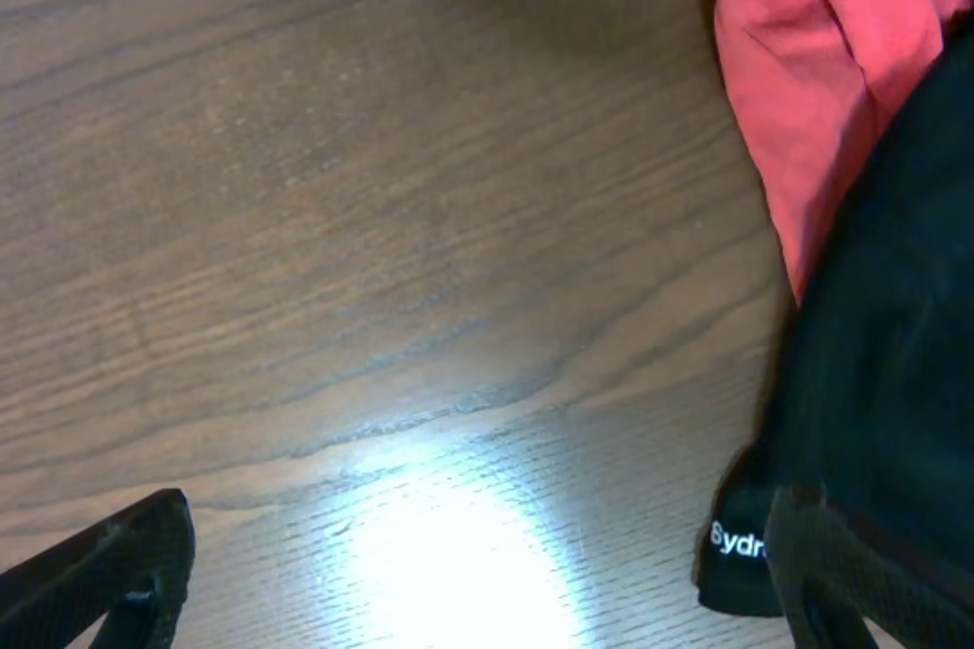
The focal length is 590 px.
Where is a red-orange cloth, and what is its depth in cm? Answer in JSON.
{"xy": [826, 60], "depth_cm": 22.2}
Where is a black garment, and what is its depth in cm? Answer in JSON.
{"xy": [899, 404], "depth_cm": 23.2}
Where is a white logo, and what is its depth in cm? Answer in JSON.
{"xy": [745, 543], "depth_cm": 25.0}
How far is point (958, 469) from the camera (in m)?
0.233
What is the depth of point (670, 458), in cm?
25.8
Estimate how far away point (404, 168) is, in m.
0.243
